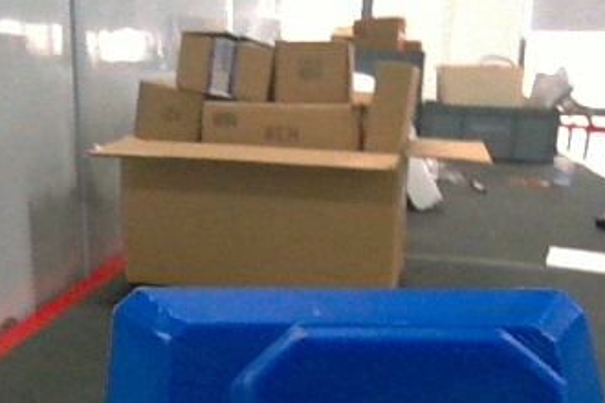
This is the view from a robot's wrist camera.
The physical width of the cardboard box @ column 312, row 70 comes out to 0.121 meters.
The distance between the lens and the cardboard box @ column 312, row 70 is 1.178 meters.
